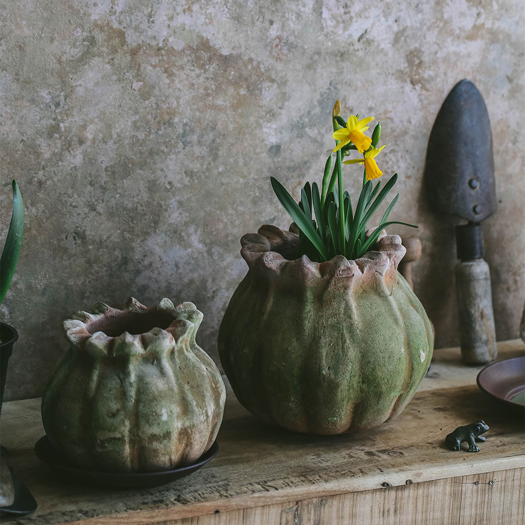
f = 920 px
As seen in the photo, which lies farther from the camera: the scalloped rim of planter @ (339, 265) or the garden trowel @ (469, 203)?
the garden trowel
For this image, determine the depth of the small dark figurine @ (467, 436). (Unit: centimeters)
85.1 cm
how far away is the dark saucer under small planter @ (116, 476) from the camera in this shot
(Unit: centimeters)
74.7 cm
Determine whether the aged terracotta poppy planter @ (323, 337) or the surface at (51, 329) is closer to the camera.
the aged terracotta poppy planter @ (323, 337)
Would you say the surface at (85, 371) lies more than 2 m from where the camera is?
no
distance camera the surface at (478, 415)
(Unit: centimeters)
92.5 cm
